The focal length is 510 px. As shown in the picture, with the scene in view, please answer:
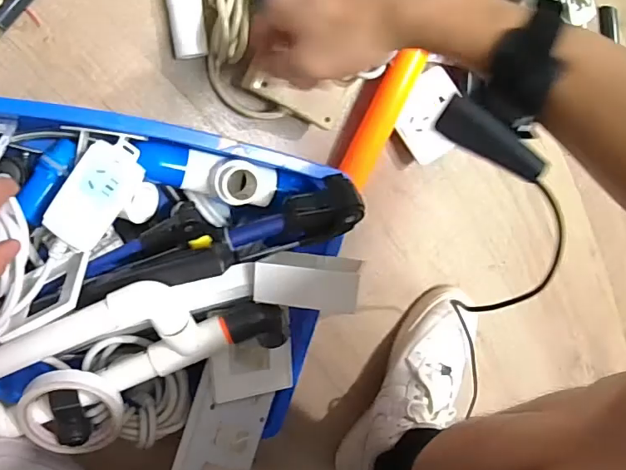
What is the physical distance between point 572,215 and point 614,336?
9.56 inches

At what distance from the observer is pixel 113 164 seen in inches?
15.61

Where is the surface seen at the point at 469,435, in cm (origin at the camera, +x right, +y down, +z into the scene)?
(11.2, 13.0, 32.0)

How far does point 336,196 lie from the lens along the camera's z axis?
443mm

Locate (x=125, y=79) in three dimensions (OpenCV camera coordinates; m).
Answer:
(-0.178, -0.162, 0.472)

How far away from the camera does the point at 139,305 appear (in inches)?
14.79

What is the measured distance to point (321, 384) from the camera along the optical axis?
616 mm

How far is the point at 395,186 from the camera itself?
1.911 feet

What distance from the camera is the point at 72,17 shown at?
17.40 inches

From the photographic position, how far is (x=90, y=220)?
402 millimetres

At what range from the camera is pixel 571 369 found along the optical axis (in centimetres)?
74.5

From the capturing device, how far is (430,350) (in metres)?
0.579

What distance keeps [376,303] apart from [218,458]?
0.270m

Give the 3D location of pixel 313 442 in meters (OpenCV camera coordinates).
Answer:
(0.006, 0.266, 0.626)
